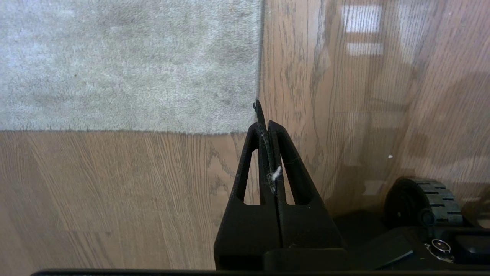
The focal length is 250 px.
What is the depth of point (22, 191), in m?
0.607
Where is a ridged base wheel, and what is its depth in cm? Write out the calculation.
Position in the image: (415, 194)
Opposite edges: (385, 202), (455, 201)
Apparent span = √((455 - 385)² + (202 - 201)²) = 70 px
Real span ≈ 13.3 cm
Depth = focal length × real span / apparent span = 250 × 13.3 / 70 = 47.5 cm
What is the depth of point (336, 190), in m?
0.557
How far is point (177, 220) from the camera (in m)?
0.610
